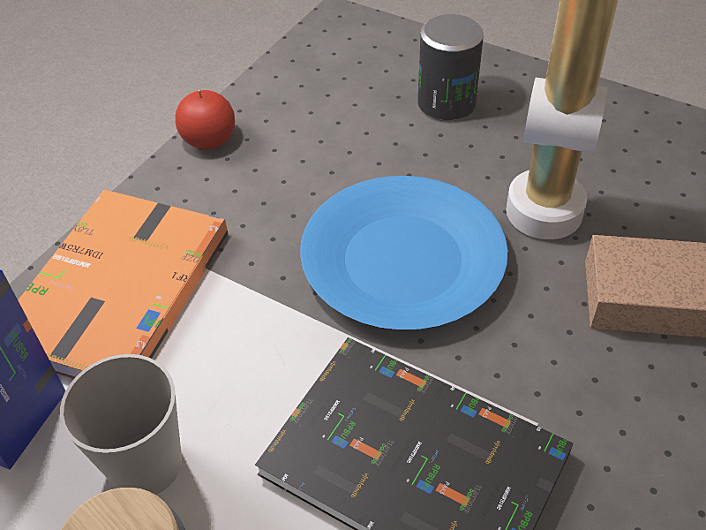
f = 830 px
What's the range from the camera to the plate seen at 403,253? (in meters) -> about 0.89 m
Using depth, how far is the book seen at 119,280 from pixel 357,392? (in meters) -> about 0.28 m
How much distance separates the camera from the book seen at 119,280? (in meters) -> about 0.85 m
